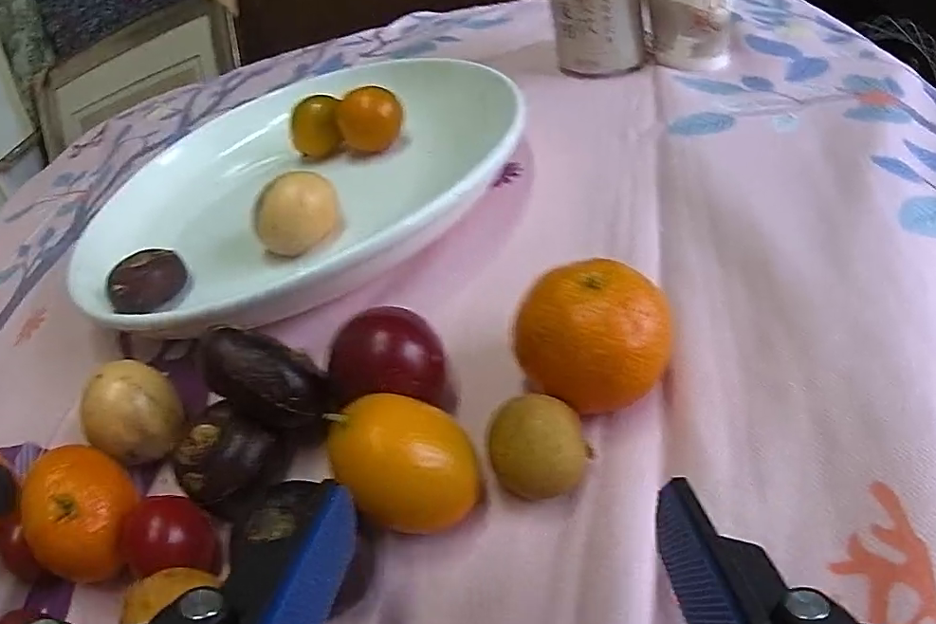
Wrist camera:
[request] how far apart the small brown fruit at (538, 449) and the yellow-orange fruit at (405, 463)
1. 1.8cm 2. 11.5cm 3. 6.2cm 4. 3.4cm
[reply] 4. 3.4cm
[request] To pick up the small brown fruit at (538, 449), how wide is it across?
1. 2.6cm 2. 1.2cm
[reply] 1. 2.6cm
